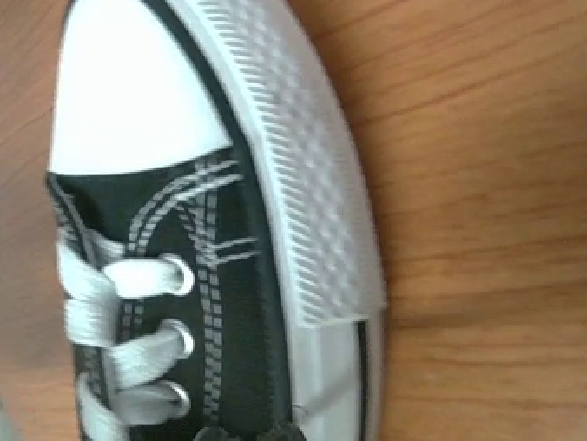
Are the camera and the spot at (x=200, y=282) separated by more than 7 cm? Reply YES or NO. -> YES
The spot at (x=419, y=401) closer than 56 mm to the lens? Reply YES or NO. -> NO
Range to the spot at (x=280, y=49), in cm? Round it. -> 14 cm
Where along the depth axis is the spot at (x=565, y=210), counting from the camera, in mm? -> 116 mm
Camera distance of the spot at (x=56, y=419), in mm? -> 271 mm
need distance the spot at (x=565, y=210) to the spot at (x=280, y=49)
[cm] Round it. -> 6 cm
